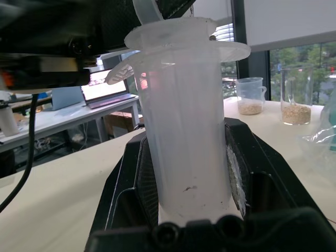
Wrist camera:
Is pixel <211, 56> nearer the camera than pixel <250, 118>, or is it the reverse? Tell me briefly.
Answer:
Closer: pixel <211, 56>
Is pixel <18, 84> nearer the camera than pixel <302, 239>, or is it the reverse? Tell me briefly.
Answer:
Closer: pixel <302, 239>
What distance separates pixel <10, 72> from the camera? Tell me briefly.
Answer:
Close to 86 mm.
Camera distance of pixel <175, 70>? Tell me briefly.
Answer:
The depth is 69 mm.
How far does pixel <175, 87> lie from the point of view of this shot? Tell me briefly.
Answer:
71 mm.
